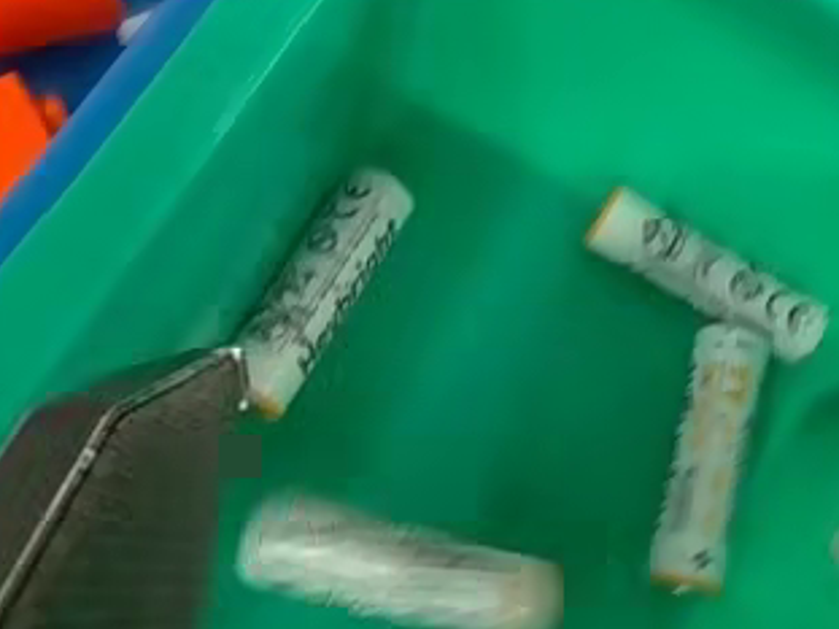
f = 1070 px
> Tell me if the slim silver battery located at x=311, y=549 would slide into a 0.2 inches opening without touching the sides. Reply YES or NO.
NO
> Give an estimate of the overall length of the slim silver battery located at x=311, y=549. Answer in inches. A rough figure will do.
2 inches
